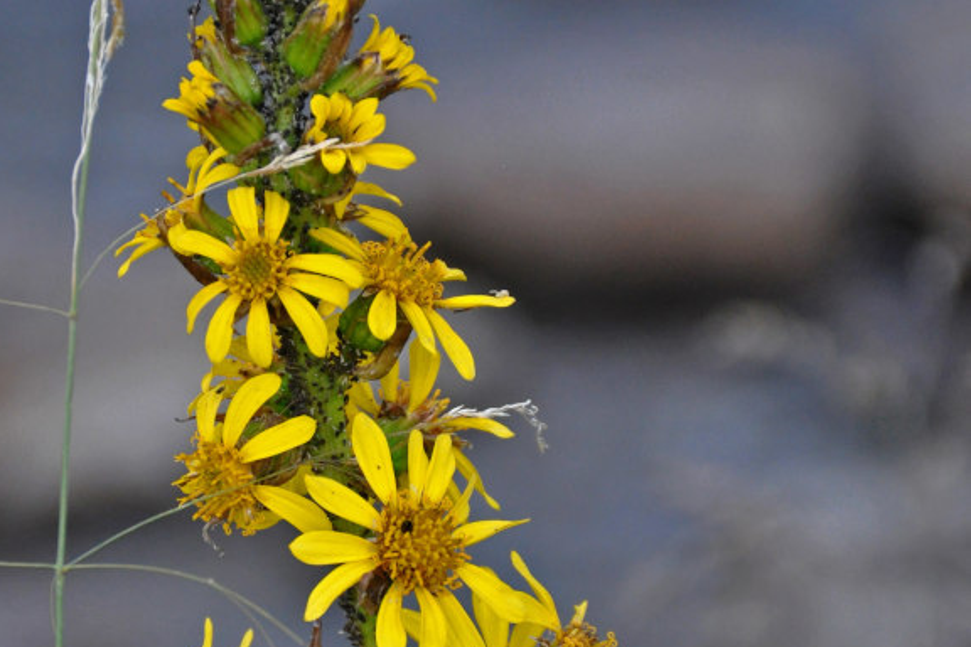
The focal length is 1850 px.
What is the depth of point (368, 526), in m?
0.218
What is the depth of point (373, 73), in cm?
22.3
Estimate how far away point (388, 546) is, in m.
0.217
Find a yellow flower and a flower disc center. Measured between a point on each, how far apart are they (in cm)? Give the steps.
Yellow flower: pixel (403, 546), depth ≈ 21.6 cm
Flower disc center: pixel (418, 543), depth ≈ 21.6 cm
Difference across the image ≈ 0.2 cm
Depth difference = 21.6 - 21.6 = 0.0 cm
Straight-line distance = √(difference across the image² + depth difference²) = √(0.2² + 0.0²) = 0.2 cm
